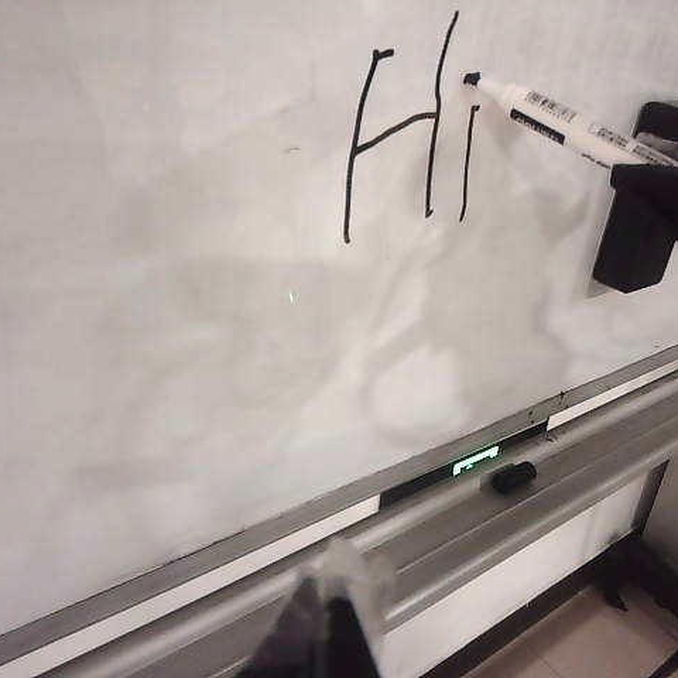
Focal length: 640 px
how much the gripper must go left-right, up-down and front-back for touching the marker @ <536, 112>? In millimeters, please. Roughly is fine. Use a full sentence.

Relative to the jaws and in their own frame, the marker @ <536, 112> is 76 millimeters to the right, 29 millimeters up and 237 millimeters forward.

